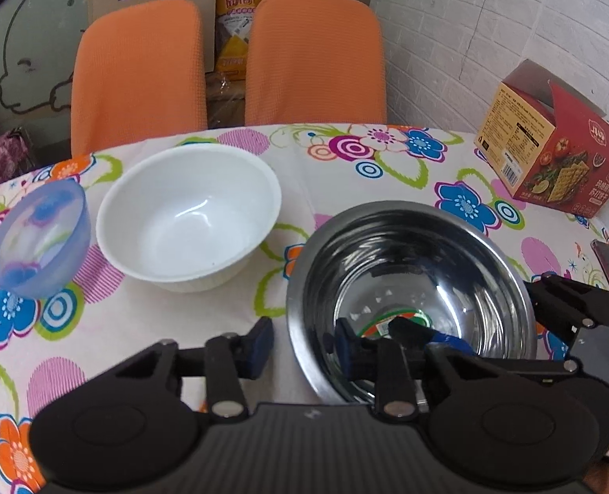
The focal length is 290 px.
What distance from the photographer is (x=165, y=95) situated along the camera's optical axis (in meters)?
0.54

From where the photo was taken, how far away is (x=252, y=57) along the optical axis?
0.57 meters

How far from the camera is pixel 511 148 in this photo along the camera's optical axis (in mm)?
276

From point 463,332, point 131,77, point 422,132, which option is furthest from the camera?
point 131,77

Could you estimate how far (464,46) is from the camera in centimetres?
51.4

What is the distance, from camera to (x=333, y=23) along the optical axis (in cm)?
57.1

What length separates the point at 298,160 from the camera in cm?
26.9

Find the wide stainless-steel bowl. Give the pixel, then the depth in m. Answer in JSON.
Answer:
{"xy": [416, 259], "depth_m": 0.183}

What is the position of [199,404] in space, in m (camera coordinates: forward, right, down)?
(0.131, -0.057, 0.083)

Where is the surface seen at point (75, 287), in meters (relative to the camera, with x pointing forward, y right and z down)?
(0.161, -0.165, 0.028)

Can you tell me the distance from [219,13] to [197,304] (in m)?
1.00

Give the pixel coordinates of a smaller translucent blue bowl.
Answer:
[39,239]

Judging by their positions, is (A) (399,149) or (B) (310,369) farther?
(A) (399,149)

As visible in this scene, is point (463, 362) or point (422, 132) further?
point (422, 132)

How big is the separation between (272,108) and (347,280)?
0.61 meters

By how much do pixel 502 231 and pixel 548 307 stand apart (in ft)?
0.45

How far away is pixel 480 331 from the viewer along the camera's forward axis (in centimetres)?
15.8

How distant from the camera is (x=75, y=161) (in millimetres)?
246

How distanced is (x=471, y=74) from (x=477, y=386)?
73.9 cm
